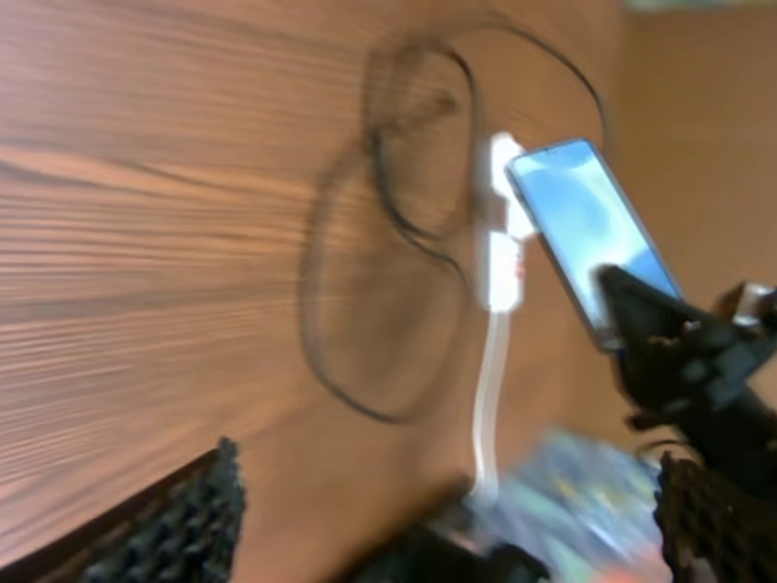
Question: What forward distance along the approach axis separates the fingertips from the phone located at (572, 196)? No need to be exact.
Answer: 30 cm.

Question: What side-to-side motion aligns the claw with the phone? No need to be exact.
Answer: Right by 8 cm.

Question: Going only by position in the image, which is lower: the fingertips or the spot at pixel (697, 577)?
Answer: The spot at pixel (697, 577).

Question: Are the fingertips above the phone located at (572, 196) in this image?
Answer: No.

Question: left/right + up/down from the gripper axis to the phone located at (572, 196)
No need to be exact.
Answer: Right by 8 cm; down by 3 cm.

